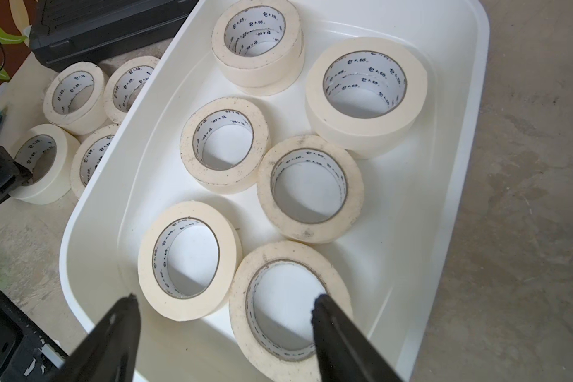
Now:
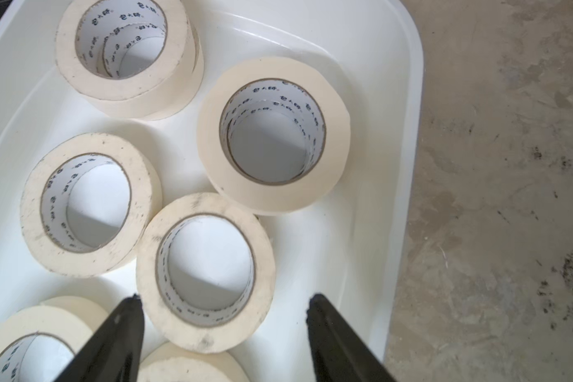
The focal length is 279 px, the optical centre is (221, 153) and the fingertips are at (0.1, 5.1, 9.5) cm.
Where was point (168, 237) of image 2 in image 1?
[279, 165]
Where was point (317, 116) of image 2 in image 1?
[399, 75]
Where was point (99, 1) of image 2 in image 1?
[239, 12]
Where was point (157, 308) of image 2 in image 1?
[271, 207]
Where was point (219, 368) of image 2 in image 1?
[318, 251]
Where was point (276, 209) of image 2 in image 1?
[366, 133]
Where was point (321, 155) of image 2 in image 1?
[402, 99]
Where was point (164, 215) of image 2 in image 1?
[277, 148]
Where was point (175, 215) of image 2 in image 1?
[285, 148]
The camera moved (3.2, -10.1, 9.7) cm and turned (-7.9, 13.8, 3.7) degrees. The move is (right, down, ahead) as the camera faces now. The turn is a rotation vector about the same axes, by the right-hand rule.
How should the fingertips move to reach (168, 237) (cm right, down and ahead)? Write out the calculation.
Match in image 1: (279, 165)
Lens distortion: small
Without the rotation = (279, 165) rotated by (7.9, -13.8, -3.7) degrees = (210, 125)
Shift in y = 125 − 237 = -112 px
Pixels from centre = 125 − 153 = -28 px
Depth = (focal length × move down − pixels from centre × move ahead) / shift = (279 × (-10.1) − (-28) × 9.7) / (-112) = (-2817.9 − (-271.6)) / (-112) = -2546.3 / (-112) = 22.7 cm
Right of the camera ≈ -4.3 cm
Down from the camera ≈ 6.4 cm
From the fingertips = (right, down, depth) − fingertips = (-4.3, 6.4, 22.7) − (0.1, 5.1, 9.5) = (-4.4, 1.3, 13.2) cm
Would closing now pinch that exact spot? no
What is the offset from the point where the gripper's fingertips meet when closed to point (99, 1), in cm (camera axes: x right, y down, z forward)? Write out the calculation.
Match in image 1: (239, 12)
Lens distortion: small
Without the rotation = (239, 12) rotated by (7.9, -13.8, -3.7) degrees = (158, -42)
Shift in x = 158 − 99 = 59 px
Pixels from centre = 158 − 221 = -63 px
Depth = (focal length × move right − pixels from centre × move ahead) / shift = (279 × 3.2 − (-63) × 9.7) / 59 = (892.8 − (-611.1)) / 59 = 1503.9 / 59 = 25.5 cm
Right of the camera ≈ -11.1 cm
Down from the camera ≈ -13.0 cm
From the fingertips = (right, down, depth) − fingertips = (-11.1, -13.0, 25.5) − (0.1, 5.1, 9.5) = (-11.2, -18.1, 16.0) cm
Would closing now pinch that exact spot? no
